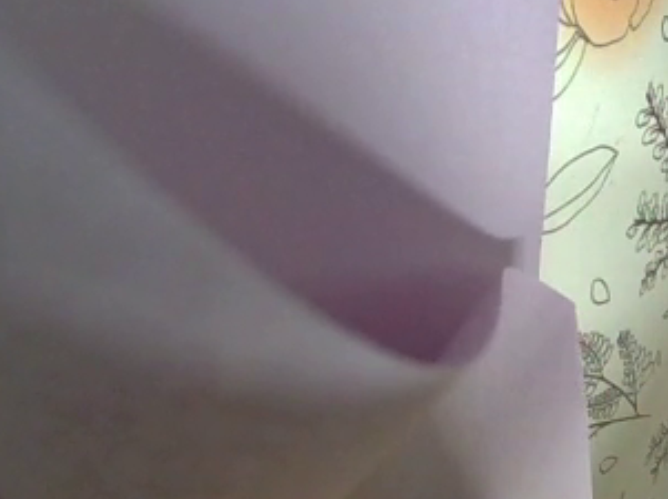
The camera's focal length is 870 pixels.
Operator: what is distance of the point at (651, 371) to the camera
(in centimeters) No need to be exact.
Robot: 14cm
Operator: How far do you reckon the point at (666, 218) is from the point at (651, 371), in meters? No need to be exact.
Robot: 0.03m
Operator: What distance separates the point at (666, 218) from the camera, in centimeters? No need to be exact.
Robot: 13cm
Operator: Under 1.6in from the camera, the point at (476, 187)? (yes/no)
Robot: no
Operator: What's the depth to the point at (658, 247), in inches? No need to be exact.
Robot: 5in
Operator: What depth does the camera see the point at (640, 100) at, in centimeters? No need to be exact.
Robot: 11cm
